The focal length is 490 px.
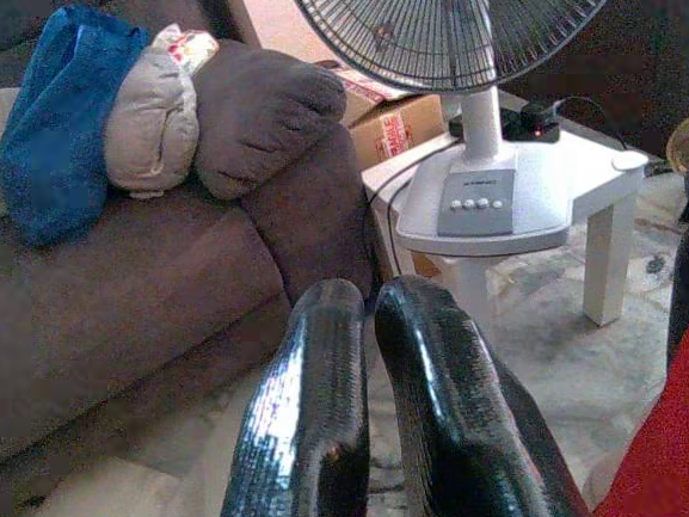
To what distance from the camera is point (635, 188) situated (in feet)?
2.492

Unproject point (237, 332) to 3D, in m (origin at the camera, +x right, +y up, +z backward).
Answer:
(-0.209, -0.144, -0.931)

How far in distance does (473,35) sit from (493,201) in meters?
0.234

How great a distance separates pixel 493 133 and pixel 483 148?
1.06 inches

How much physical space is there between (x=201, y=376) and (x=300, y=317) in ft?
3.034

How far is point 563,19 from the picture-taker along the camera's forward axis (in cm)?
48.8

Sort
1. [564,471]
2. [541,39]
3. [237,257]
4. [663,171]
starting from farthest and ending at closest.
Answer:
[663,171] > [237,257] > [541,39] > [564,471]

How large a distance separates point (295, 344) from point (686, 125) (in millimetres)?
1245

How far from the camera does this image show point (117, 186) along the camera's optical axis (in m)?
0.860

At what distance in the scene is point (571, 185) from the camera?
70.5cm

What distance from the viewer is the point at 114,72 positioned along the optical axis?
0.790 m

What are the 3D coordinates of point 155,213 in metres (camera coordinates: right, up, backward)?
(-0.329, 0.079, -0.836)

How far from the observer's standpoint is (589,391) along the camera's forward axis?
84.1cm

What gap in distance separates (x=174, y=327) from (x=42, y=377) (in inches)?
8.63

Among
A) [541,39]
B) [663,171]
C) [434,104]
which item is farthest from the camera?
[663,171]

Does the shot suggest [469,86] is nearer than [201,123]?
Yes

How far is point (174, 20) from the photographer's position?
109.6 cm

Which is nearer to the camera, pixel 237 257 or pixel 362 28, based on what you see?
pixel 362 28

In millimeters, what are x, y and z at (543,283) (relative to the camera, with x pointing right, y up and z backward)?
(432, -55, -1049)

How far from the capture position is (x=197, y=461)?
948mm

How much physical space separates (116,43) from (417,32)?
0.552m

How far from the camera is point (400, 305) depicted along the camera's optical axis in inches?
3.31

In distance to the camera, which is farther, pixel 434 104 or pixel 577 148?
pixel 434 104
